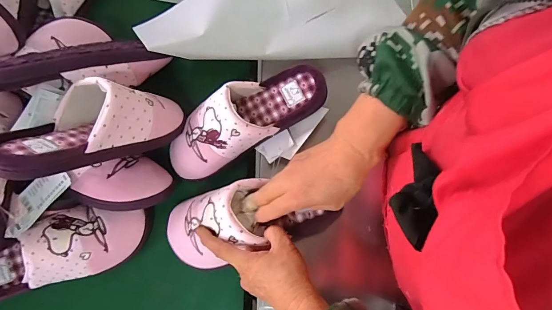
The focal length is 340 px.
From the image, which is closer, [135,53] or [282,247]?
[282,247]

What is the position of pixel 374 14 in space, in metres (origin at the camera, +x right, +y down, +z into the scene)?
(0.147, -0.211, 0.505)

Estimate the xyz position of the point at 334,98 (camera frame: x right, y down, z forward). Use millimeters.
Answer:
(90, -87, 522)

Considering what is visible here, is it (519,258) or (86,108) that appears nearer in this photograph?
(519,258)

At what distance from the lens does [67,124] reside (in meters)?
0.393

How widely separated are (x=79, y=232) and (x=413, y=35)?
43.4cm

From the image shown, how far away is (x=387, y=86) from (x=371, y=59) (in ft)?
0.118

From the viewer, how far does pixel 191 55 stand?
0.468 meters

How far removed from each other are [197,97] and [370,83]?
0.316 meters

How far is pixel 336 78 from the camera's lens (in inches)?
20.19

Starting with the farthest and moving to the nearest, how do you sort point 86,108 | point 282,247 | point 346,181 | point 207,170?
point 207,170 → point 86,108 → point 282,247 → point 346,181

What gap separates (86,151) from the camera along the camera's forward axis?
1.165ft

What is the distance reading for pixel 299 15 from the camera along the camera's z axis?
19.93 inches

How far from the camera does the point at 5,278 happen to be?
439 mm

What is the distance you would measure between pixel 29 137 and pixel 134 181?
123mm

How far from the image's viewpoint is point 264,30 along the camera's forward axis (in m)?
0.486

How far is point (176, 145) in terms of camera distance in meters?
0.480

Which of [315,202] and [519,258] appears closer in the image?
[519,258]

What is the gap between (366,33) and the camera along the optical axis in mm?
503

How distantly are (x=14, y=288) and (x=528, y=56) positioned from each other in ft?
1.912

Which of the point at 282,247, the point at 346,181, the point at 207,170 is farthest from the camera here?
the point at 207,170

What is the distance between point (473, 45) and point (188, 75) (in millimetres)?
414

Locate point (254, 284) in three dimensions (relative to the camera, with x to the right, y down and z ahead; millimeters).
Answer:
(-23, 140, 363)
